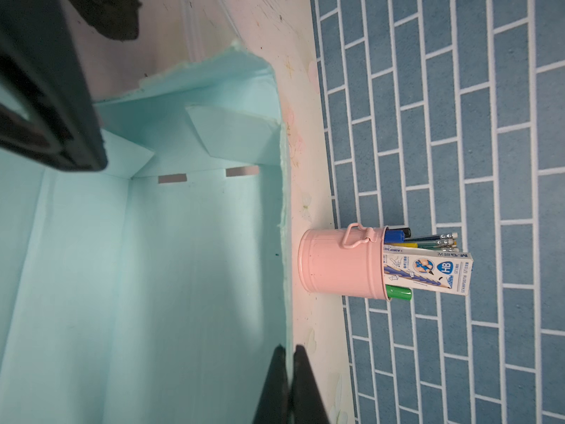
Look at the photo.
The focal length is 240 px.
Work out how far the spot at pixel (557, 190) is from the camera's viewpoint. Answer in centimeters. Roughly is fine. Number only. 33
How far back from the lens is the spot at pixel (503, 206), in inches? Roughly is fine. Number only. 14
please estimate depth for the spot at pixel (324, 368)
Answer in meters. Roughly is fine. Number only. 0.40
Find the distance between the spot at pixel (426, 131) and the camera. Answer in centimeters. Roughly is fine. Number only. 40
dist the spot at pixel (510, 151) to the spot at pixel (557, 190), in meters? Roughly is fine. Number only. 0.08
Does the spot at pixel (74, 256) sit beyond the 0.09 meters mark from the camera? Yes
